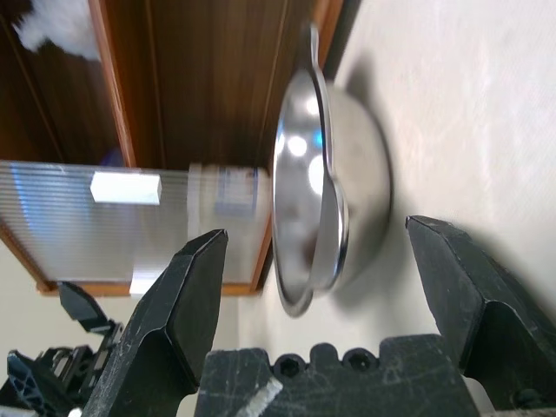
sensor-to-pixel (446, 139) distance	0.120 metres.
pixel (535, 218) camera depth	0.087 metres.
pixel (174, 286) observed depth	0.076 metres.
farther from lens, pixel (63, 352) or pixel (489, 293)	Pixel (63, 352).
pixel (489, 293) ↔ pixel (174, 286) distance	0.066 metres.
